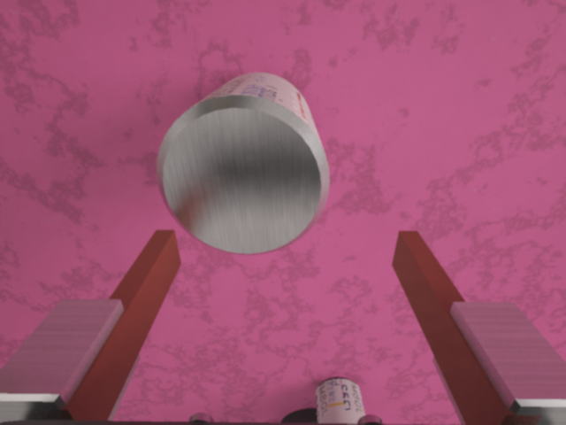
- Kindly provide the distance between the can near (245, 167) and pixel (316, 136).
- 1.2 inches
- Depth comparison between the can near (245, 167) and pixel (400, 32): which is farther?
- pixel (400, 32)
- From where this photo was taken, how far away is pixel (264, 300)?
- 12.1 inches
- Which object has the greater depth, pixel (248, 267) or pixel (316, 136)?
- pixel (248, 267)
- I want to know how far pixel (148, 51) is from the camera.
- 8.0 inches
- How far off is pixel (351, 301) from whoever took this picture?
- 12.1 inches
- how far between pixel (248, 267) and pixel (351, 301)
- 4.3 inches
- Depth to pixel (557, 274), please.
- 11.4 inches
